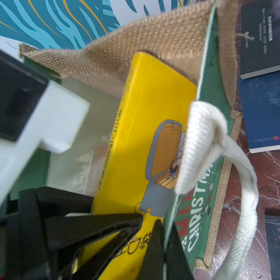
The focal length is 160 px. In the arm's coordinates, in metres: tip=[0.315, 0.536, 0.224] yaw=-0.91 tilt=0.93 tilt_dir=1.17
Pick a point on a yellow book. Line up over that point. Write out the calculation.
Yellow book: pixel (149, 108)
Spot straight below the gripper: (233, 206)
Offset right in the picture: about -0.008 m
Offset up in the picture: about 0.073 m
Picture right, in the arm's axes = (cos(yaw), sin(yaw)) = (cos(-0.91), sin(-0.91)) = (0.614, -0.790)
Picture up, in the arm's axes = (-sin(yaw), cos(yaw)) = (0.790, 0.614)
Move = offset right * picture right + offset up * picture up = -0.008 * (0.614, -0.790) + 0.073 * (0.790, 0.614) = (0.053, 0.051) m
New position = tip + move = (0.315, 0.536) + (0.053, 0.051) = (0.368, 0.587) m
Length of the move = sqrt(0.053^2 + 0.051^2) = 0.074 m
Lined up before moving (within 0.02 m)? 0.074 >= 0.02, so no
